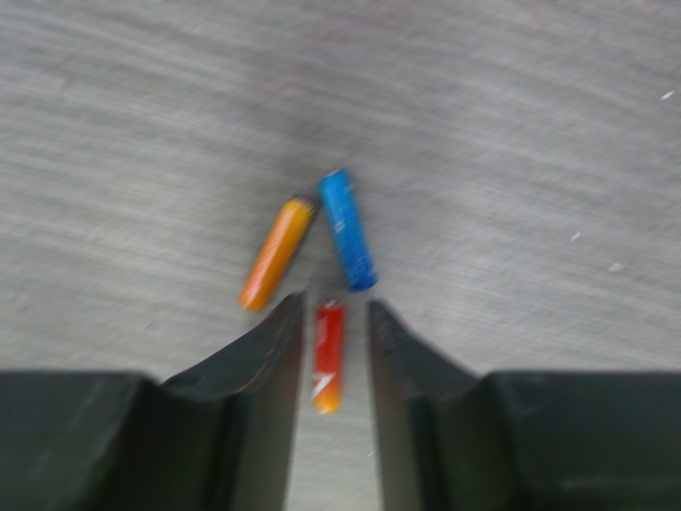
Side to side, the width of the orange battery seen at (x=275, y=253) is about 10 mm.
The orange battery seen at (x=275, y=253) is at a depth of 144 mm.
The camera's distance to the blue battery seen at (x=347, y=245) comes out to 145 mm.
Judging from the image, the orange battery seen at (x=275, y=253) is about 42 mm long.
